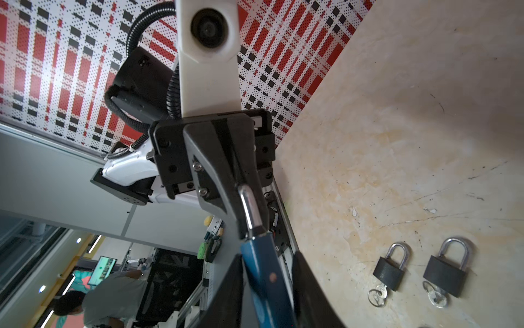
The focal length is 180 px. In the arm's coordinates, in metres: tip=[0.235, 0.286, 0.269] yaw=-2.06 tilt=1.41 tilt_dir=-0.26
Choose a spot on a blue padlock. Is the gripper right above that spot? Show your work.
Blue padlock: at (260, 272)
Spot straight below the gripper: (453, 319)
Gap right in the image ~ 0.012 m (measured in the arm's xy plane; from this camera angle, the point appears left of the landing spot)
Gap up in the image ~ -0.008 m (measured in the arm's xy plane; from this camera angle, the point appears above the landing spot)
Image right, in the arm's axes = (cos(yaw), sin(yaw)) = (cos(-2.06), sin(-2.06)) = (-0.470, -0.883)
Image up, in the arm's axes = (-sin(yaw), cos(yaw)) = (0.883, -0.470)
Move = gap right * image right + gap up * image up = 0.012 * (-0.470, -0.883) + (-0.008) * (0.883, -0.470) = (-0.013, -0.007) m
New position = tip + move = (0.235, 0.286) + (-0.013, -0.007) = (0.222, 0.279) m
Length of the move = sqrt((-0.013)**2 + (-0.007)**2) = 0.015 m
Lined up (within 0.02 m)? 0.015 < 0.02, so yes
